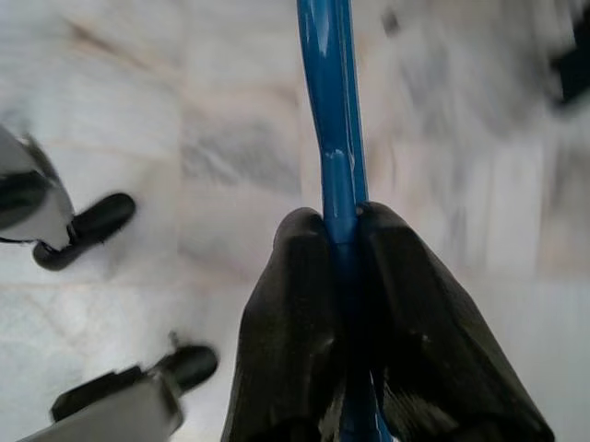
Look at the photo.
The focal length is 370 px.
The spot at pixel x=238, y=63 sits 823 millimetres from the camera.
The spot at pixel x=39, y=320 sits 647 millimetres from the camera.
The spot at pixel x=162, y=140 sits 750 millimetres from the camera.
